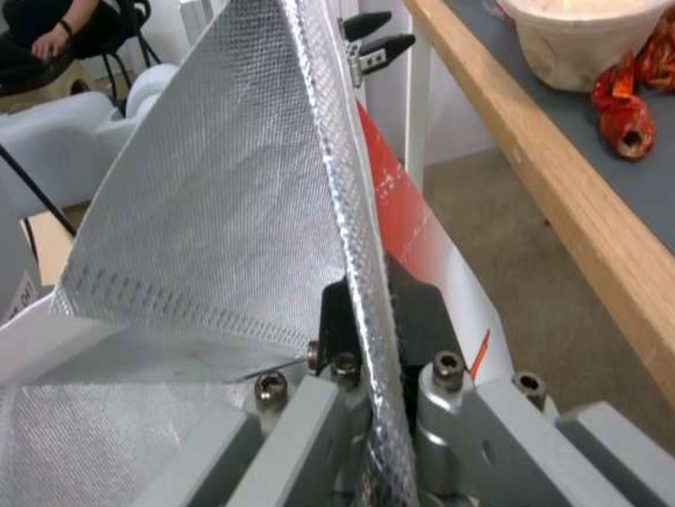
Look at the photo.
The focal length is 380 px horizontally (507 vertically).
Depth to the spot at 462,224, please. Answer in m. Number only.
=> 1.36
The spot at 635,67 — depth in m? Number only.
=> 0.31
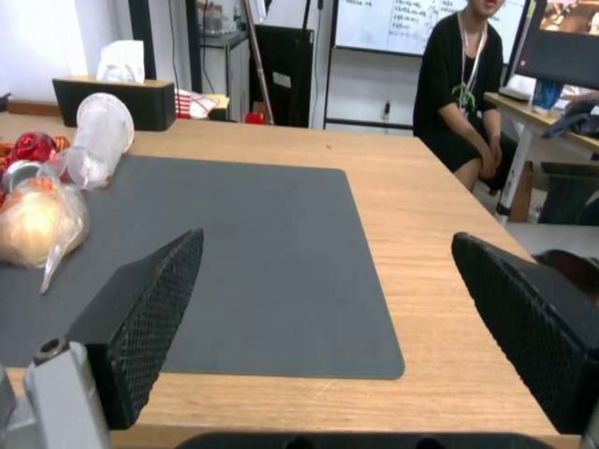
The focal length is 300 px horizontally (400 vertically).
Depth to the spot at 484,59, please. Answer in m. Number only.
=> 1.67
The spot at 491,395 — depth in m? Number only.
=> 0.26
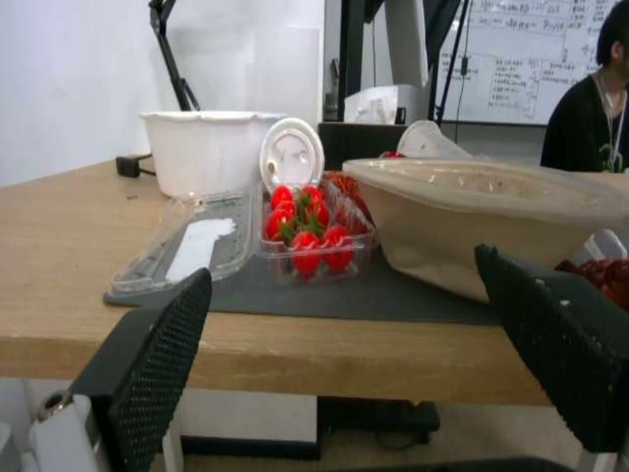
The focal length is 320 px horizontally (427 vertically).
Depth to the spot at 206,56, please. Answer in m. Number only.
=> 0.76
The spot at 534,392 — depth in m? Number only.
=> 0.19
